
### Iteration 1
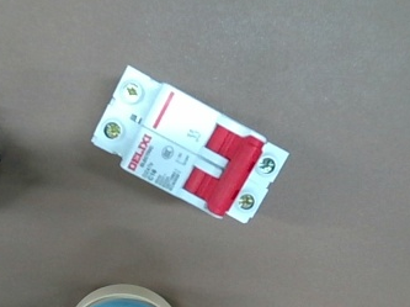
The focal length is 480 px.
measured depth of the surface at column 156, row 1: 0.235 m

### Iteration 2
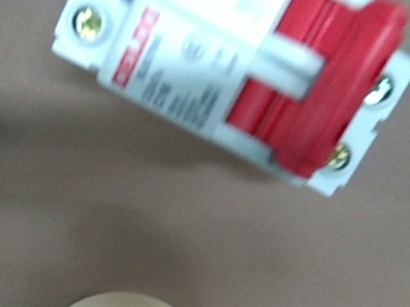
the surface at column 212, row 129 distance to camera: 0.089 m

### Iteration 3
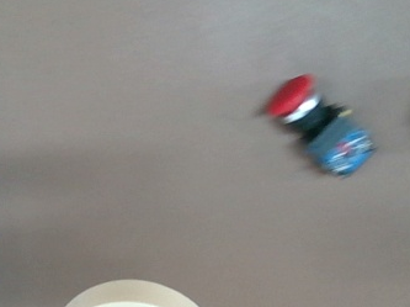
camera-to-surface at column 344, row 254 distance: 0.406 m
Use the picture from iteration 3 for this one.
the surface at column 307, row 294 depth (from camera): 0.409 m
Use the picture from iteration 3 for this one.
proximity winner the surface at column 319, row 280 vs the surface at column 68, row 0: the surface at column 68, row 0
